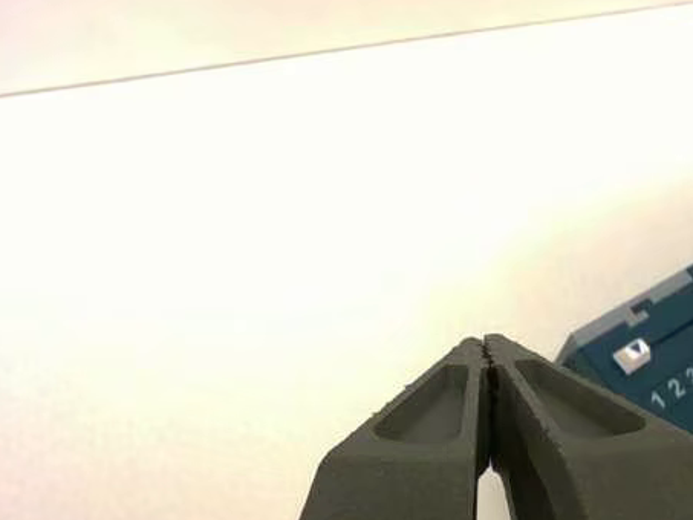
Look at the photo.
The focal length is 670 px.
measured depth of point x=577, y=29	674 millimeters
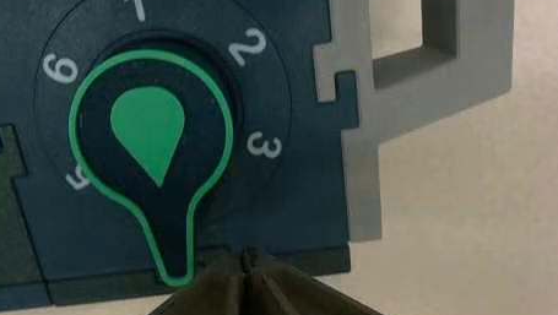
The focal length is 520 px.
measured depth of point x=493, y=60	150 millimeters
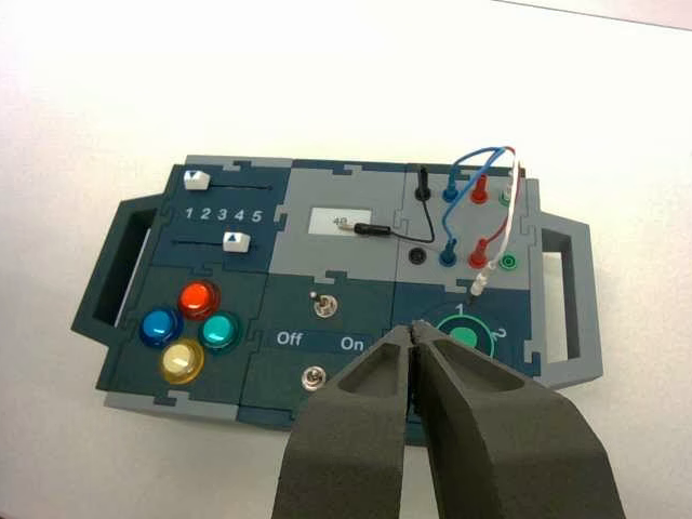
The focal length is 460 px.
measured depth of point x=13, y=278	499 millimeters
